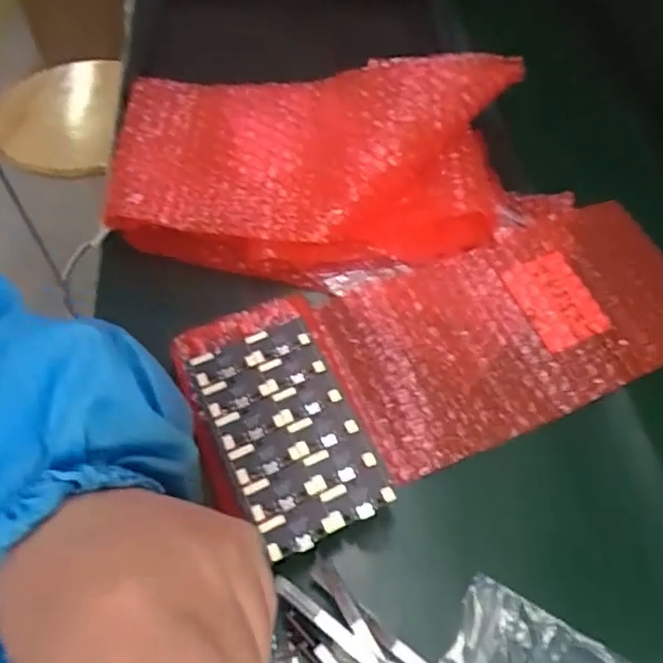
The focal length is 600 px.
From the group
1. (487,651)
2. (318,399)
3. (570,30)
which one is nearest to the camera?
(487,651)

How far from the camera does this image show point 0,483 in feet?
0.671

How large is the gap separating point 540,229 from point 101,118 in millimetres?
992

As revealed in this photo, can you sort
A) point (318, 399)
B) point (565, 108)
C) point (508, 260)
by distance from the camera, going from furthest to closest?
point (565, 108), point (508, 260), point (318, 399)

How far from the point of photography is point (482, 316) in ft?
1.377

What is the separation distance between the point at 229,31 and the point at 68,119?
542 mm

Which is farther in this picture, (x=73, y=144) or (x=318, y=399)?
(x=73, y=144)

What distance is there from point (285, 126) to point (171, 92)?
99 mm

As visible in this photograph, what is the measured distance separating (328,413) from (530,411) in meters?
0.133

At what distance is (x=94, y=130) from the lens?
1174 millimetres

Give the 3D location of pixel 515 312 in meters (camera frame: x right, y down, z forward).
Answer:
(0.131, -0.014, 0.419)

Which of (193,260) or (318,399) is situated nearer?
(318,399)

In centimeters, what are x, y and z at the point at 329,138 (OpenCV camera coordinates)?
(-0.1, -14.7, 45.6)

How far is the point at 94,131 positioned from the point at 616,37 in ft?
3.558

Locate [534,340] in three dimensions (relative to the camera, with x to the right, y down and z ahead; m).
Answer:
(0.141, 0.006, 0.407)

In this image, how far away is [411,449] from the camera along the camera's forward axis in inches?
14.53

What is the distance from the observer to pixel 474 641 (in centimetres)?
30.6

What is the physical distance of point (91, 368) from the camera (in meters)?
0.218

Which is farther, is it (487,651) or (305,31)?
(305,31)

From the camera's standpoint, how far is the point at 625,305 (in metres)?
0.422

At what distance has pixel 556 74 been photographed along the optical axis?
1250 mm

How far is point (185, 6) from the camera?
0.764 m

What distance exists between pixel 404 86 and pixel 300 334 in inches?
7.96
